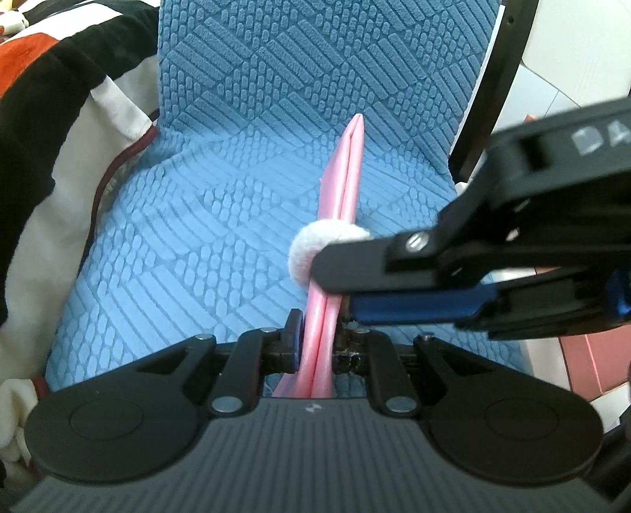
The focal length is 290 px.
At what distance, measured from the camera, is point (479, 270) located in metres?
0.086

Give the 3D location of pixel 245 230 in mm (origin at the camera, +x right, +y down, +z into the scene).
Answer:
(-59, -25, 240)

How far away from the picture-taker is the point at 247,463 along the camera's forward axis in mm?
44

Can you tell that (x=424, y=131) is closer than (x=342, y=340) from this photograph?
No

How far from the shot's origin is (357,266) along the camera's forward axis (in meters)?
0.119

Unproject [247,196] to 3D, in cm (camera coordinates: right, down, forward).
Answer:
(-6.4, -5.9, 26.5)

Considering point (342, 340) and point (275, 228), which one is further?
point (275, 228)

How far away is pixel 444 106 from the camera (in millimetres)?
324

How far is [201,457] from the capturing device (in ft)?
0.143

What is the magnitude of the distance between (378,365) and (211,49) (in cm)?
34.1

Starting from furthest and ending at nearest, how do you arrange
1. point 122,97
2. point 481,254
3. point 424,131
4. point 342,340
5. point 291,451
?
1. point 424,131
2. point 122,97
3. point 342,340
4. point 481,254
5. point 291,451

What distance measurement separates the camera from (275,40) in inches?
10.41

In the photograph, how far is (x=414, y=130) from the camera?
13.85 inches

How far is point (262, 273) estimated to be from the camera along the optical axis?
21.8 centimetres

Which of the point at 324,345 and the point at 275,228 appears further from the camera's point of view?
the point at 275,228

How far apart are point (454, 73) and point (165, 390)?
0.405m

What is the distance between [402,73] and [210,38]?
226 millimetres

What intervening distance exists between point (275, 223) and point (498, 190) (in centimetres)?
20.3

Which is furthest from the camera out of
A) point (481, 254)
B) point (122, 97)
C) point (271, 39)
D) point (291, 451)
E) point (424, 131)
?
point (424, 131)

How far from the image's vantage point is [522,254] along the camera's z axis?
0.072m

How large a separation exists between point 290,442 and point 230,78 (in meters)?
0.353

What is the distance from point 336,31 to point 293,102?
105 millimetres

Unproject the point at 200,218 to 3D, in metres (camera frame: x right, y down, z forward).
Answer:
(-0.097, -0.035, 0.235)
